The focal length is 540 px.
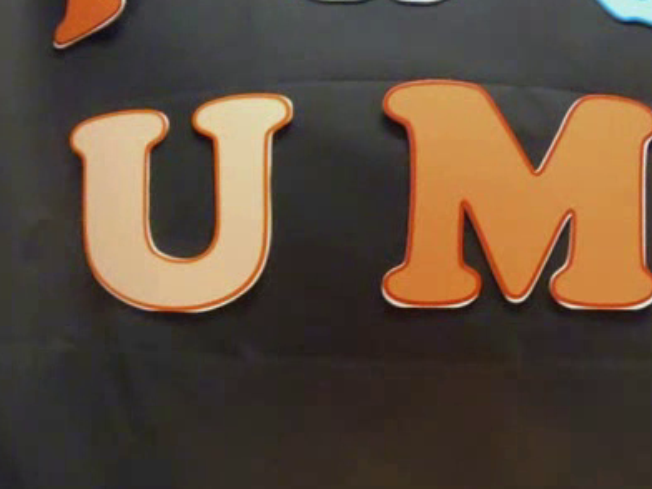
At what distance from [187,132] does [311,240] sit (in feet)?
0.83

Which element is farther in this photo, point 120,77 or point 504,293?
point 120,77

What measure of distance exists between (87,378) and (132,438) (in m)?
0.12

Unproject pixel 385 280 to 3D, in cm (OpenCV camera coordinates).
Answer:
(7.4, 5.0, 66.4)

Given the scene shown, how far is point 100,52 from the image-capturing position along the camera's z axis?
0.76 metres

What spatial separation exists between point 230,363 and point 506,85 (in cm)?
56.7

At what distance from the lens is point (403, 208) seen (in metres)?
0.67

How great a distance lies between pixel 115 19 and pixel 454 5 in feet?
1.75

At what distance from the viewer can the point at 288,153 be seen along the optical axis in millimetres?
692

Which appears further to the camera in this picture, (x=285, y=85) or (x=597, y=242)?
(x=285, y=85)

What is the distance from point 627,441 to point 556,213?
389mm

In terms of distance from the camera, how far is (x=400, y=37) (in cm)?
69.2

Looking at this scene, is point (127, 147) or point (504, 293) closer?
point (504, 293)

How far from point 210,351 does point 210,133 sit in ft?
1.11

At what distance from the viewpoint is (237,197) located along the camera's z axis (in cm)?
69.5

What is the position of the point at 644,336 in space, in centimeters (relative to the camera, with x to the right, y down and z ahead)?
(43.8, 12.8, 62.8)

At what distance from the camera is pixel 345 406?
2.200ft

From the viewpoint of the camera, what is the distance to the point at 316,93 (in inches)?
27.43

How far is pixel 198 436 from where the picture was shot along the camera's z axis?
0.68 meters

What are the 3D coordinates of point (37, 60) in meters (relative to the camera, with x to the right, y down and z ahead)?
(-0.490, -0.381, 0.776)

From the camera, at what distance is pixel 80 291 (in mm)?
721
